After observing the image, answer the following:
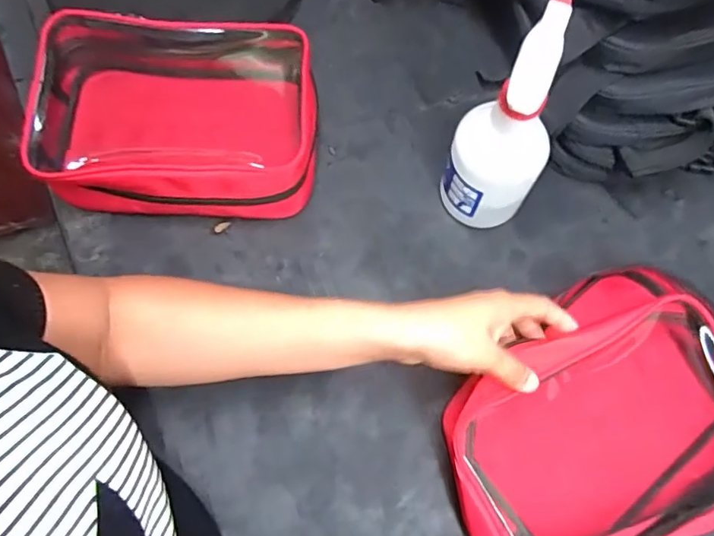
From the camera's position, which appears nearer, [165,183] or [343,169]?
[165,183]

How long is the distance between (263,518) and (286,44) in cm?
42.2

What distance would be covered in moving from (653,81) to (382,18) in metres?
0.297

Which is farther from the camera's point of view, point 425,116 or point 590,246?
point 425,116

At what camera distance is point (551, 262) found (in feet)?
1.608

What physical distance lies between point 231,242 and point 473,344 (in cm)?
25.6

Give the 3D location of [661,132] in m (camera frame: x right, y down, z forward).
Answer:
(0.272, -0.118, 0.466)

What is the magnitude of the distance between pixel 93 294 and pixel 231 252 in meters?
0.166

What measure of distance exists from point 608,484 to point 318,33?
0.535m

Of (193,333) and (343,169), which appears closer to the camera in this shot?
(193,333)

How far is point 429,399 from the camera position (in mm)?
439

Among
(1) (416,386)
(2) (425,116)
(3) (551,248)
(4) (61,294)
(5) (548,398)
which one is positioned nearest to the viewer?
(4) (61,294)

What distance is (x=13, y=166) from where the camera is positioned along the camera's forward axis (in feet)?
3.568

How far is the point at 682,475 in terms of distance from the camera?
394 mm

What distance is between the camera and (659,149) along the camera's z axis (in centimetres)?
47.5

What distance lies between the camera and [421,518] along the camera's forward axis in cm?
40.6

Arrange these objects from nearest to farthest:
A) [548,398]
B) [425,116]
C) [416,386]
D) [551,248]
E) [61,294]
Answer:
[61,294] < [548,398] < [416,386] < [551,248] < [425,116]

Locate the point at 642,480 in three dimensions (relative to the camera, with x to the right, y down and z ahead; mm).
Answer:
(226, 169, 396)

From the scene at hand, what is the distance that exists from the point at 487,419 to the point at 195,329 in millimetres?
216

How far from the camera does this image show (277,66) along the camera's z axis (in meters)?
0.542

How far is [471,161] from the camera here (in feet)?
1.439

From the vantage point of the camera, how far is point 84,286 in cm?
34.1

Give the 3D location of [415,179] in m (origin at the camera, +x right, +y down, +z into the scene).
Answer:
(0.059, -0.084, 0.520)
